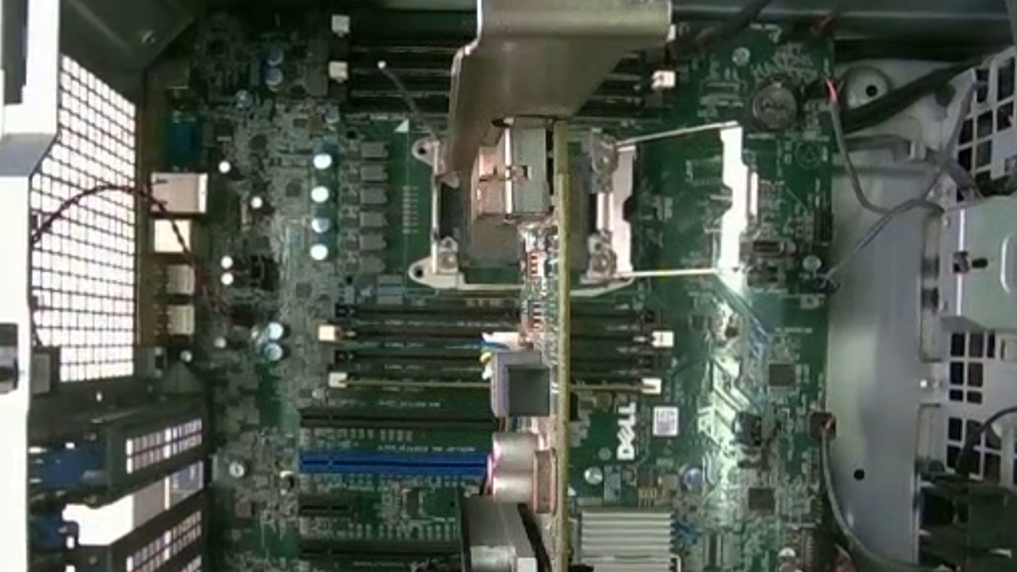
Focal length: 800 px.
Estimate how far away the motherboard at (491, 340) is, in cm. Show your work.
Physical size: about 30.2 cm
Edges: (161, 335), (823, 346)
Size in the image = sqrt((823 - 161)^2 + (346 - 335)^2) = 662 px
Distance = focal length * physical size / size in the image = 800 * 30.2 / 662 = 36.5 cm
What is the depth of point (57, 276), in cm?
26.2
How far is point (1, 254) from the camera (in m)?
0.216
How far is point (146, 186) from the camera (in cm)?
33.0
